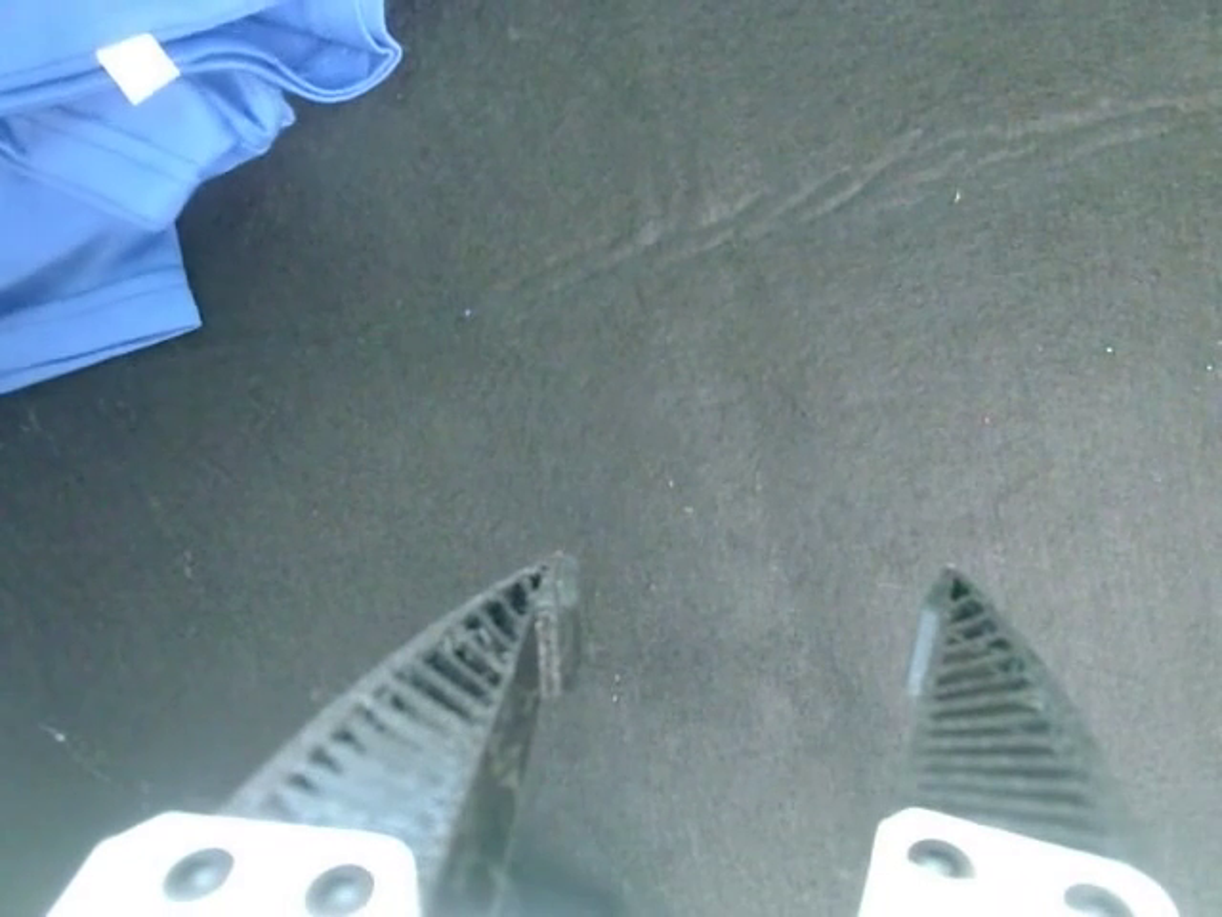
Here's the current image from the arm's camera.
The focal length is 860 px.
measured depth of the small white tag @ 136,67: 21 centimeters
